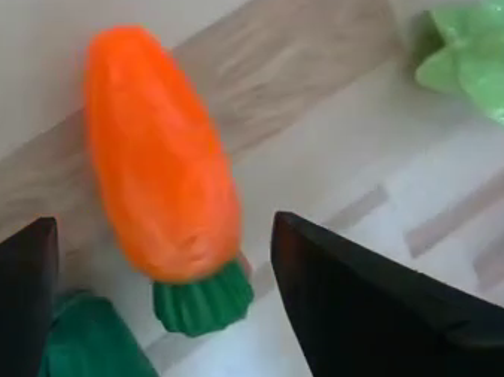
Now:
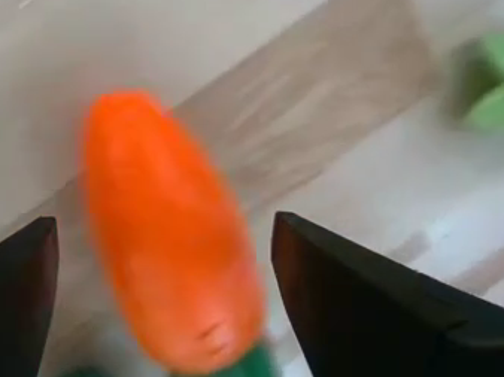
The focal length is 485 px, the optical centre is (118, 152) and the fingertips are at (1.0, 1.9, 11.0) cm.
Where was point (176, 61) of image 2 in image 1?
[171, 9]
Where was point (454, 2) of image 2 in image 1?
out of view
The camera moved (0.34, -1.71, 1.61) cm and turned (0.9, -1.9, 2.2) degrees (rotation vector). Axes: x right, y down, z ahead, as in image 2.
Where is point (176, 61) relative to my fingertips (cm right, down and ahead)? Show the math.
In image 1: (171, 9)
Lens distortion: small
Corrected for the turn = (171, 9) rotated by (-0.9, 1.9, -2.2) degrees = (182, 14)
Disparity in y = 14 − 61 = -47 px
Pixels from centre = 14 − 152 = -138 px
Depth = (focal length × move down − pixels from centre × move ahead) ÷ disparity = (485 × (-1.71) − (-138) × 1.61) ÷ (-47) = (-829.35 − (-222.18)) ÷ (-47) = -607.17 ÷ (-47) = 12.9 cm
Right of the camera = (x − centre x) × depth ÷ focal length = (176 − 118) × 12.9 ÷ 485 = 1.5 cm
Down from the camera = (y − centre y) × depth ÷ focal length = (61 − 152) × 12.9 ÷ 485 = -2.4 cm
Offset = (right, down, depth) − fingertips = (1.5, -2.4, 12.9) − (1.0, 1.9, 11.0) = (0.5, -4.3, 1.9) cm
Between the fingers? no
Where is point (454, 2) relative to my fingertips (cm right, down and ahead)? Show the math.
In image 1: out of view, so can't triangulate
Depth ≈ 15.1 cm
Right of the camera ≈ 10.6 cm
Down from the camera ≈ -4.8 cm
Offset = (right, down, depth) − fingertips = (10.6, -4.8, 15.1) − (1.0, 1.9, 11.0) = (9.6, -6.7, 4.1) cm
Between the fingers? no
